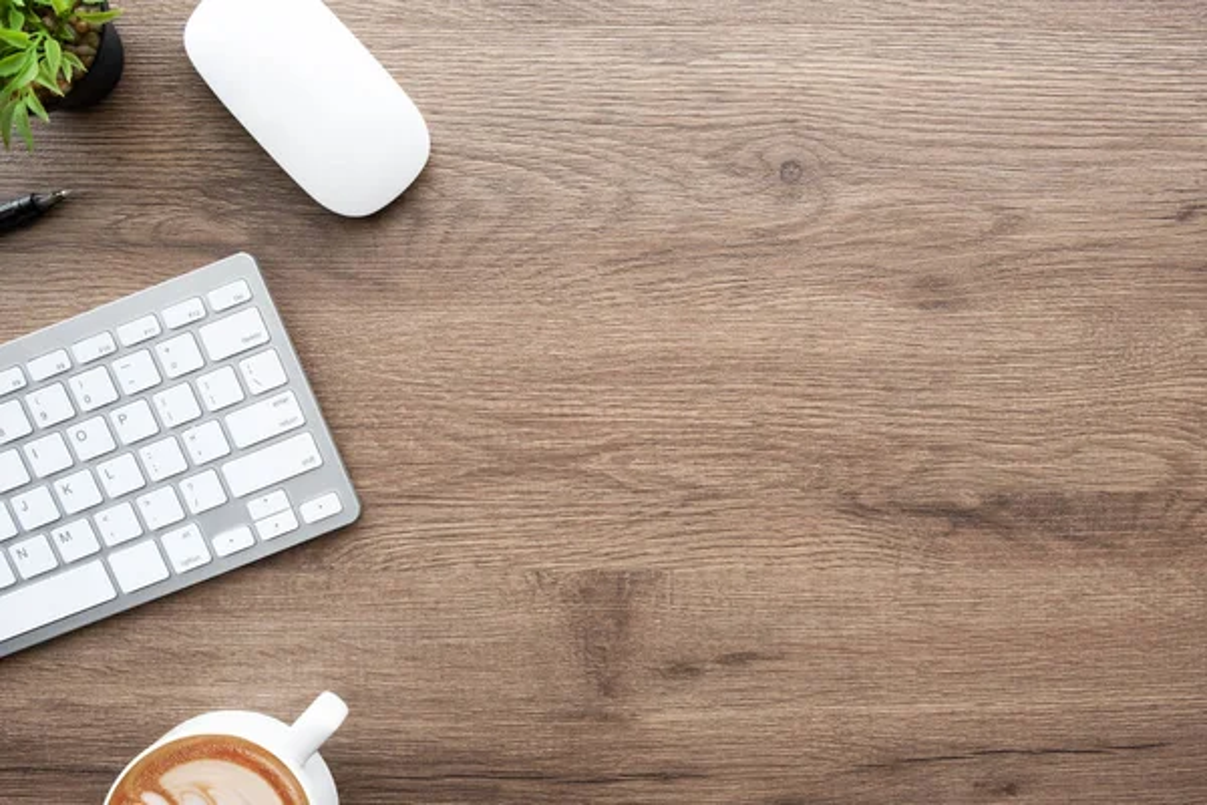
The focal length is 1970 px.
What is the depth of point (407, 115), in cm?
76.4
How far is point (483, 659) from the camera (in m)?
0.797
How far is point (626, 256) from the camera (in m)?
0.789
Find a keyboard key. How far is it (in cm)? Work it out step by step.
Position in the image: (272, 465)
Edges: (226, 481), (316, 447)
Size in pixels = √((316 − 226)² + (481 − 447)²) = 96 px
True size ≈ 3.8 cm
Distance from the camera = focal length × true size / size in pixels = 1970 × 3.8 / 96 = 78.0 cm
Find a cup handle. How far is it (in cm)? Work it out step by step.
Position in the image: (316, 725)
Edges: (294, 759), (338, 697)
Size in pixels = √((338 − 294)² + (759 − 697)²) = 76 px
True size ≈ 2.9 cm
Distance from the camera = focal length × true size / size in pixels = 1970 × 2.9 / 76 = 75.2 cm
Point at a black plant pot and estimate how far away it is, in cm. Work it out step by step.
Position in the image: (95, 75)
Edges: (71, 109), (119, 37)
Size in pixels = √((119 − 71)² + (109 − 37)²) = 87 px
True size ≈ 3.4 cm
Distance from the camera = focal length × true size / size in pixels = 1970 × 3.4 / 87 = 77.0 cm
